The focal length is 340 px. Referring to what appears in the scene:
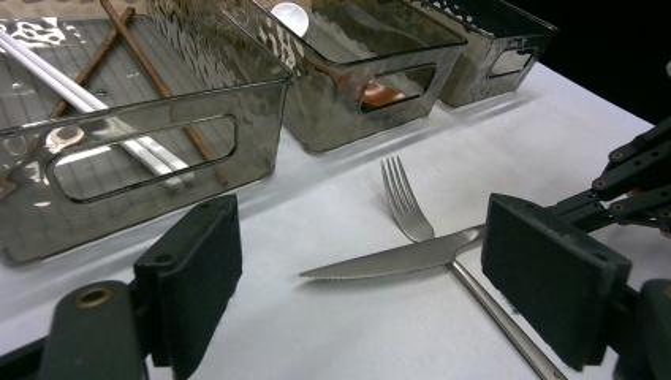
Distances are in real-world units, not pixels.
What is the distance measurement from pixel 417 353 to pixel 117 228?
17.0cm

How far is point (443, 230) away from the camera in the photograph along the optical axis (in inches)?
9.43

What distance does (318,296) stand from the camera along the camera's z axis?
186 mm

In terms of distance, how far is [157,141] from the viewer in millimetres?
234

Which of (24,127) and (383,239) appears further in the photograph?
(383,239)

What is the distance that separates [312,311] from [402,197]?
0.360ft

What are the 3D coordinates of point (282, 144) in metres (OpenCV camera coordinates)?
(-0.041, -0.035, 0.264)

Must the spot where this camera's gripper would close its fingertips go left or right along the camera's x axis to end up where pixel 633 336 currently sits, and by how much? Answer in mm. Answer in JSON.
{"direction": "right", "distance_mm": 42}

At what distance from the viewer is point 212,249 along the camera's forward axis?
0.080 m

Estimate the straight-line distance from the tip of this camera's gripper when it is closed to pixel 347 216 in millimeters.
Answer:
116

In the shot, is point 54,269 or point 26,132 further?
point 54,269

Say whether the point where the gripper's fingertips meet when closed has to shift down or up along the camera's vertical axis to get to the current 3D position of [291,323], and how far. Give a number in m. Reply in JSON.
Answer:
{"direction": "down", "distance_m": 0.060}

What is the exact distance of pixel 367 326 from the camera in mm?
180

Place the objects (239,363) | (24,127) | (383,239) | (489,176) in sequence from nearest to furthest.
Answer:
(24,127) → (239,363) → (383,239) → (489,176)

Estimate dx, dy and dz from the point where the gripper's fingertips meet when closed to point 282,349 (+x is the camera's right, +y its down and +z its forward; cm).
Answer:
(-3.5, 6.8, 5.0)

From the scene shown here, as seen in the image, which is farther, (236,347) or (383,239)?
(383,239)

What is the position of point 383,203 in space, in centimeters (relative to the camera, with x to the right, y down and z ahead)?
(3.4, 0.9, 24.5)

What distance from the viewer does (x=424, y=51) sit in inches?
10.09

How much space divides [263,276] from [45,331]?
96 mm

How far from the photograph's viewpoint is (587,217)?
0.737ft

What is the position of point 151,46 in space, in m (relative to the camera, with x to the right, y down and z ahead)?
(-0.168, -0.131, 0.311)

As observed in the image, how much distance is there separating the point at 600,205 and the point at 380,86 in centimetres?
19.4

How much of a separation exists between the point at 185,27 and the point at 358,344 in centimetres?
27.1

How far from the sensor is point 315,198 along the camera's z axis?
9.22 inches

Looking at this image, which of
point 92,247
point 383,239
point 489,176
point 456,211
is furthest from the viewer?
point 489,176

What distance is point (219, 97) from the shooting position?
165 millimetres

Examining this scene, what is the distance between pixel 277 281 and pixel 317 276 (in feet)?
0.071
